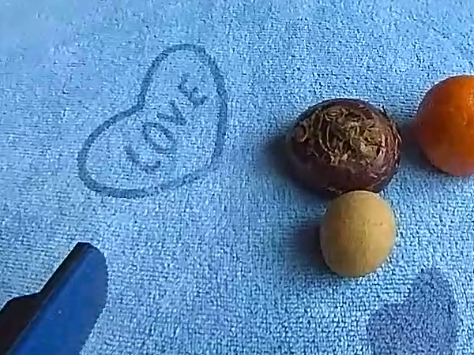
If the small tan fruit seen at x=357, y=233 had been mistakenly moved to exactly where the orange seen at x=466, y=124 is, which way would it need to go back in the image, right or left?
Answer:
left
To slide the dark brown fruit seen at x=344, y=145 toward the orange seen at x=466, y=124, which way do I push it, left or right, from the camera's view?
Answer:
right
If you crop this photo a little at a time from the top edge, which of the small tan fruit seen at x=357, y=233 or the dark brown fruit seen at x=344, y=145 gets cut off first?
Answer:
the dark brown fruit
